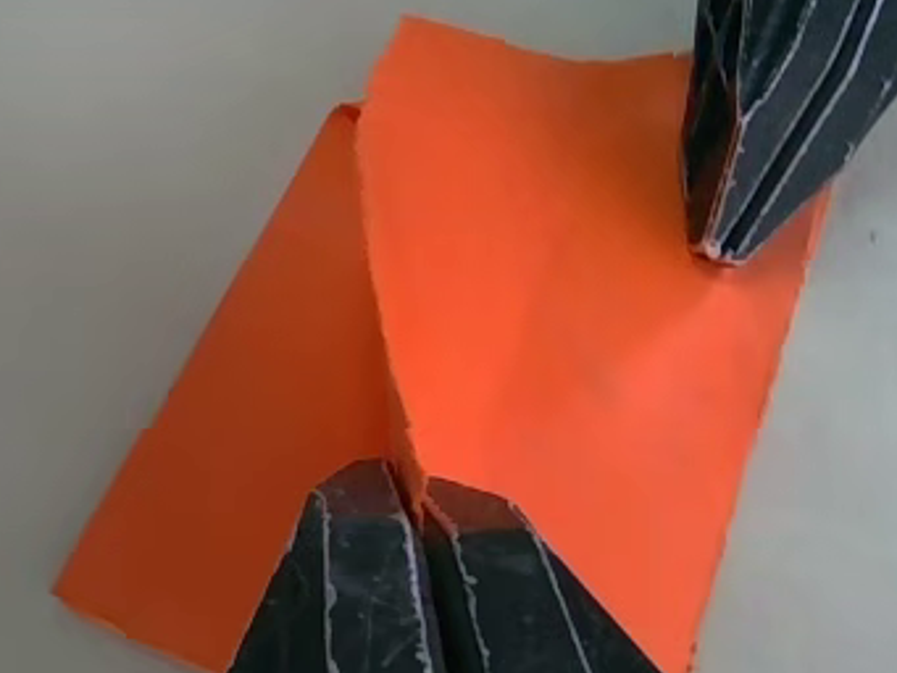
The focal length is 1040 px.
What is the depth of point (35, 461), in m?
0.13
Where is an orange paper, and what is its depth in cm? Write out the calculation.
Position in the image: (532, 266)
Endpoints: (224, 300), (747, 451)
Apparent span = sqrt((747 - 224)^2 + (451 - 300)^2) = 544 px
Physical span: about 7.3 cm
Depth = focal length * physical span / apparent span = 1040 * 7.3 / 544 = 14.0 cm
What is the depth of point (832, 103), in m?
0.13
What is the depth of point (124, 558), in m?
0.13
